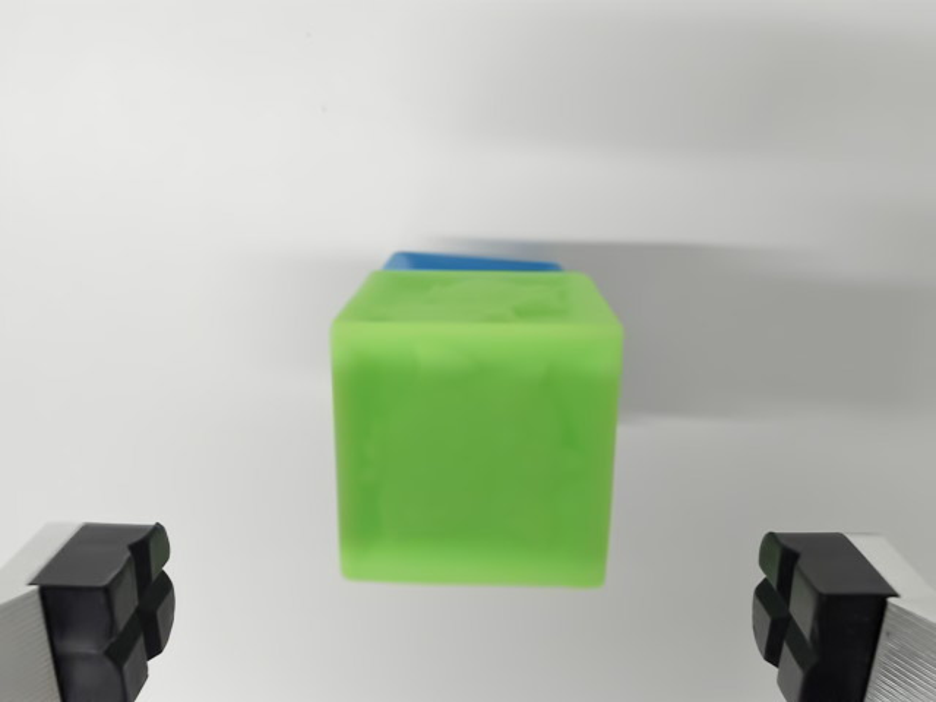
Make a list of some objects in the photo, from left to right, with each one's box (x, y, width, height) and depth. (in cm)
1. green cube: [332, 271, 291, 315], 13.7 cm
2. blue block: [383, 252, 179, 20], 22.7 cm

